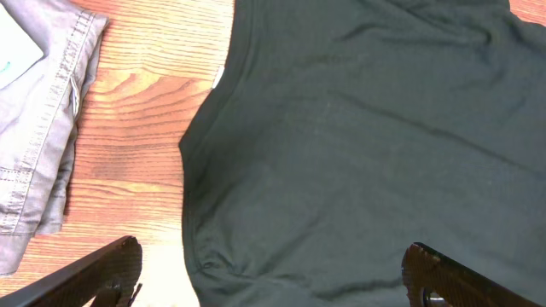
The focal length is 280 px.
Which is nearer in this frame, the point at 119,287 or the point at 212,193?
the point at 119,287

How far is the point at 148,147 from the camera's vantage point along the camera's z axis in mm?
316

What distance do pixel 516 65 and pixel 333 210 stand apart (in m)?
0.312

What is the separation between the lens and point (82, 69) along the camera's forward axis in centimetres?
25.6

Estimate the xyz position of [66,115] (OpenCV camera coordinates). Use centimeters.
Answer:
(-19.2, -3.6, 25.4)

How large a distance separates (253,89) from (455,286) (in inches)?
11.14

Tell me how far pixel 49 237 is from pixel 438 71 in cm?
51.4

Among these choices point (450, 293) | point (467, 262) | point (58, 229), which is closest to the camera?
point (450, 293)

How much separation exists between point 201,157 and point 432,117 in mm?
301

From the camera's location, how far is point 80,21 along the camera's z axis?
0.807 feet

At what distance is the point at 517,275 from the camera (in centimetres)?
43.5

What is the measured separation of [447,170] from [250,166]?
10.71 inches

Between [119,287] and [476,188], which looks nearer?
[119,287]

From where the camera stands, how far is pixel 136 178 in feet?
1.053

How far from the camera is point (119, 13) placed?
0.939 feet

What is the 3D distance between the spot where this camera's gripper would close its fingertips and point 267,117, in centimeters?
24.7

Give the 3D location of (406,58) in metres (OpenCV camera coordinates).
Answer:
(0.164, -0.119, 0.341)

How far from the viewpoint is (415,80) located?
0.348 metres

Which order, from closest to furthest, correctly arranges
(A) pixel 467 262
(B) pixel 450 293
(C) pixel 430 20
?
1. (B) pixel 450 293
2. (C) pixel 430 20
3. (A) pixel 467 262

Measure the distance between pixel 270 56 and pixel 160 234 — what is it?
250 mm

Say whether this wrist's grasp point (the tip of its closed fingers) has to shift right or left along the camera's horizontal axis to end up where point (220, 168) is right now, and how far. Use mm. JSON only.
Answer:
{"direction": "left", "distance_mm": 63}

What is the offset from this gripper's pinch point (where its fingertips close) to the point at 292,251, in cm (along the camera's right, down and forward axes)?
(2.5, 9.5, 27.2)

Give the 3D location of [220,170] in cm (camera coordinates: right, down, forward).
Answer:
(-6.5, 2.0, 33.3)

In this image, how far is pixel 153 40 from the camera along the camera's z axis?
0.296 m

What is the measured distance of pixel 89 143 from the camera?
0.306 meters

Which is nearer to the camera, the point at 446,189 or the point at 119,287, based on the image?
the point at 119,287

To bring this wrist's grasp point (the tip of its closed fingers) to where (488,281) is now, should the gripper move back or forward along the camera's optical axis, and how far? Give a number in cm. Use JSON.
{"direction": "back", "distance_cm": 3.0}
